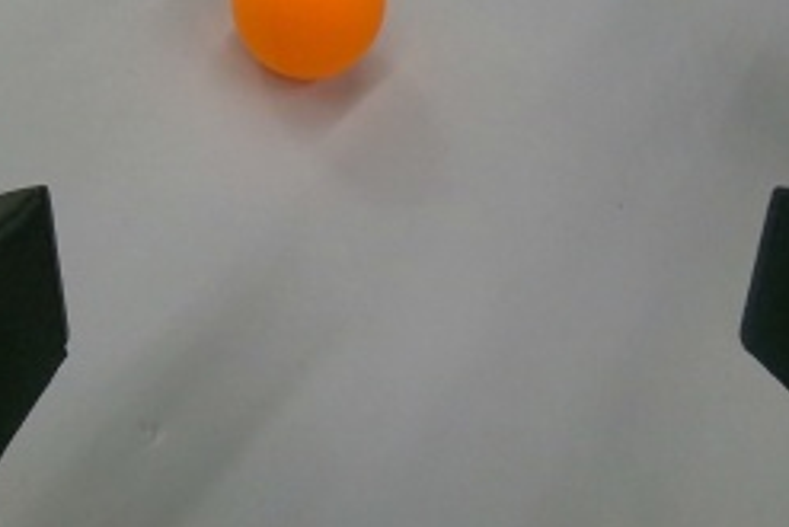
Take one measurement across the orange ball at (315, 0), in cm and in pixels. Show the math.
Actual size ≈ 3.9 cm
Opposite edges: (231, 0), (384, 0)
Apparent size = 384 - 231 = 153 px
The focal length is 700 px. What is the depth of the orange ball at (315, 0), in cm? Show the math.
Distance from the camera = focal length × actual size / apparent size = 700 × 3.9 / 153 = 17.8 cm
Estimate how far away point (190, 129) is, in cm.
18.1
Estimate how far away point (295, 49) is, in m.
0.175
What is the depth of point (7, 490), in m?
0.135
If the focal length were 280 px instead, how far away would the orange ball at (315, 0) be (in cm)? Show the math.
Distance from the camera = focal length × actual size / apparent size = 280 × 3.9 / 153 = 7.1 cm
